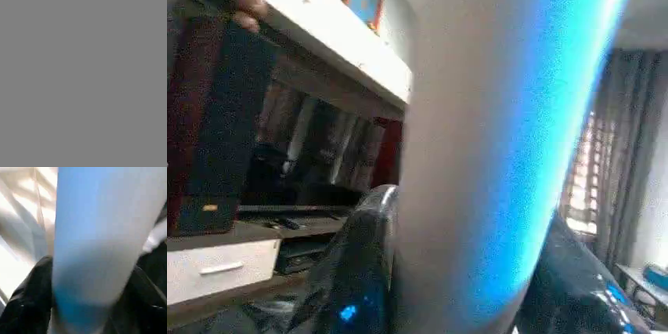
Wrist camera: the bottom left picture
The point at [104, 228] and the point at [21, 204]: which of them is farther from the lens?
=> the point at [21, 204]
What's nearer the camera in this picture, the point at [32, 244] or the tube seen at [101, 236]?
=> the tube seen at [101, 236]
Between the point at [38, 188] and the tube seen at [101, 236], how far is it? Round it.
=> 0.32 meters
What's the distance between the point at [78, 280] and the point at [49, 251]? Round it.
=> 0.21 meters
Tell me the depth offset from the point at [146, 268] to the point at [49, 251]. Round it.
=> -0.15 meters
